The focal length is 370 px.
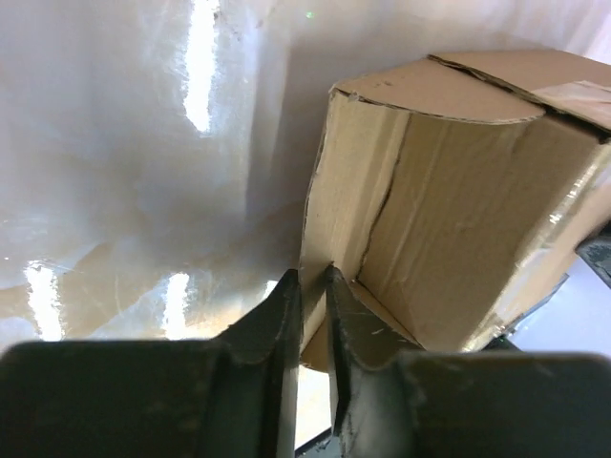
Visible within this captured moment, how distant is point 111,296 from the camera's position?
106mm

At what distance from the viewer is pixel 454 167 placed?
0.391 ft

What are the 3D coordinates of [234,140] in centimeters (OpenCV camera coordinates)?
(-2.0, -2.4, 10.0)

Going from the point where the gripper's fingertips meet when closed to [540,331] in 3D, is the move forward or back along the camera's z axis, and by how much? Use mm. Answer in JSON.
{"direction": "forward", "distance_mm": 674}

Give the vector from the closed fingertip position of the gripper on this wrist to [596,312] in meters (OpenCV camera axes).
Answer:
(0.582, 0.150, 0.603)

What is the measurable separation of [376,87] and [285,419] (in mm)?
87

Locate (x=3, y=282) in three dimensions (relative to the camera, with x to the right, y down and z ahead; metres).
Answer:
(-0.071, 0.012, 0.085)

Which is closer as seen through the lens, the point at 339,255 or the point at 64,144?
the point at 64,144

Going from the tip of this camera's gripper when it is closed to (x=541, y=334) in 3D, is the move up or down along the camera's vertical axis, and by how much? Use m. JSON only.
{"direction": "down", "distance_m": 0.214}

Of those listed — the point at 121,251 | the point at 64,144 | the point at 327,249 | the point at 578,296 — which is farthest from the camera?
the point at 578,296

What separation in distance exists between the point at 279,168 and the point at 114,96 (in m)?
0.051

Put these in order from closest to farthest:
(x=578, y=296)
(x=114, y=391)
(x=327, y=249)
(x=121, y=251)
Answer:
1. (x=114, y=391)
2. (x=121, y=251)
3. (x=327, y=249)
4. (x=578, y=296)

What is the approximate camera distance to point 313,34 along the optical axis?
0.095 metres

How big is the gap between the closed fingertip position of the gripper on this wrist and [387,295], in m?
0.034

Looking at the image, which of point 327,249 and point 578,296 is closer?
point 327,249

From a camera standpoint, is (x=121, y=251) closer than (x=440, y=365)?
No

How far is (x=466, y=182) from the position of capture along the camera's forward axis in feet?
0.387

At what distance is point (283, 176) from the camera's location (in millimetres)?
118

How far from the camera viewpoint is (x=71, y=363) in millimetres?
33

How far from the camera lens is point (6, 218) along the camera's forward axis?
7.7 centimetres

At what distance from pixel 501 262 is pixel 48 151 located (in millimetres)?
125

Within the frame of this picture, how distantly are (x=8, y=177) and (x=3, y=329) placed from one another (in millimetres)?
43

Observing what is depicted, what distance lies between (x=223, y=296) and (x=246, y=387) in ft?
0.302

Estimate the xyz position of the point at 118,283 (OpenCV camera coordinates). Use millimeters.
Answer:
(-54, 15, 105)

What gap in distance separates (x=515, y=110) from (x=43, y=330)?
0.454ft

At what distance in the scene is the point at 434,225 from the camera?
0.431 feet

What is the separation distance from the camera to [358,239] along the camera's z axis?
14.9 centimetres
